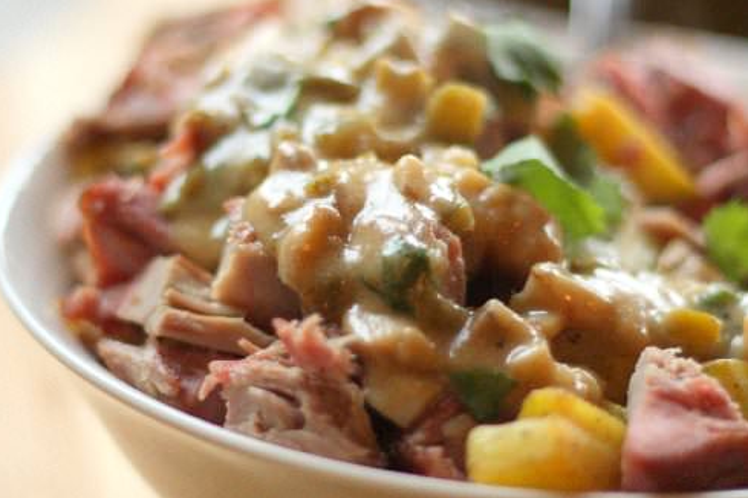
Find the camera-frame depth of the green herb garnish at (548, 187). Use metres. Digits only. 0.403
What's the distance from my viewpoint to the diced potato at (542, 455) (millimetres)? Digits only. 344
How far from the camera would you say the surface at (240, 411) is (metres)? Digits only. 0.373
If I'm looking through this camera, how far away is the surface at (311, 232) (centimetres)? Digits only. 38.1
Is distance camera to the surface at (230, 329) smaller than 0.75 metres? yes
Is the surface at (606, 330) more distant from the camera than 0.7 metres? no
